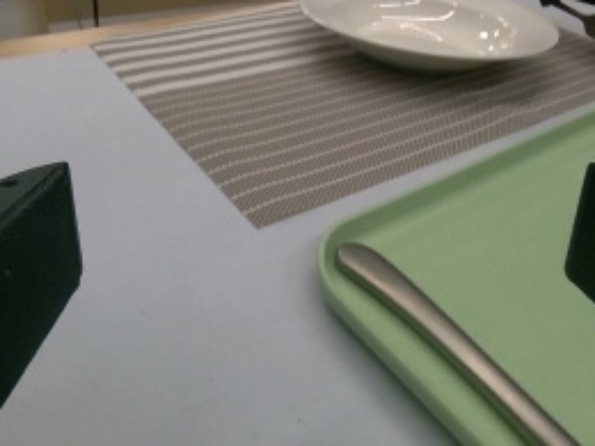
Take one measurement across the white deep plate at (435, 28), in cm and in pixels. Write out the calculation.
True span: about 19.5 cm
Edge pixels: (303, 8), (555, 44)
Apparent span = sqrt((555 - 303)^2 + (44 - 8)^2) = 255 px
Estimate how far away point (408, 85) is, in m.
0.376
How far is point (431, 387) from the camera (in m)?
0.155
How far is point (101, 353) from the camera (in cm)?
17.4
